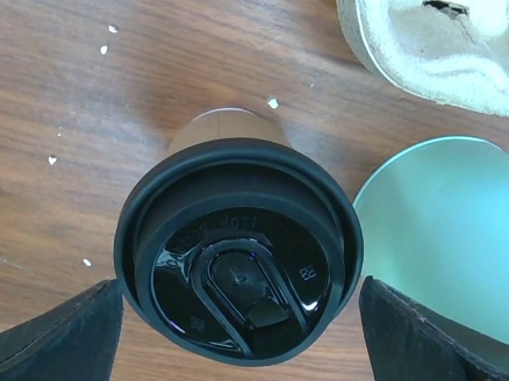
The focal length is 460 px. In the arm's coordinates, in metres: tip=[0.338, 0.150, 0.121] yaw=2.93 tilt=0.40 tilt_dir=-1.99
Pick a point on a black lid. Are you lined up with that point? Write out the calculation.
Black lid: at (238, 259)
Going straight down, the gripper lands at: (239, 284)
Offset right in the picture ≈ -0.001 m
Offset up in the picture ≈ 0.015 m
Picture right, in the arm's axes = (cos(yaw), sin(yaw)) = (cos(2.93), sin(2.93)) = (-0.978, 0.210)
Picture up, in the arm's axes = (-sin(yaw), cos(yaw)) = (-0.210, -0.978)
Move = offset right × picture right + offset up × picture up = -0.001 × (-0.978, 0.210) + 0.015 × (-0.210, -0.978) = (-0.002, -0.015) m
Target = tip + move = (0.338, 0.150) + (-0.002, -0.015) = (0.336, 0.135) m
Length of the move = √((-0.002)² + (-0.015)²) = 0.015 m
Lined up (within 0.02 m)? 0.015 < 0.02, so yes
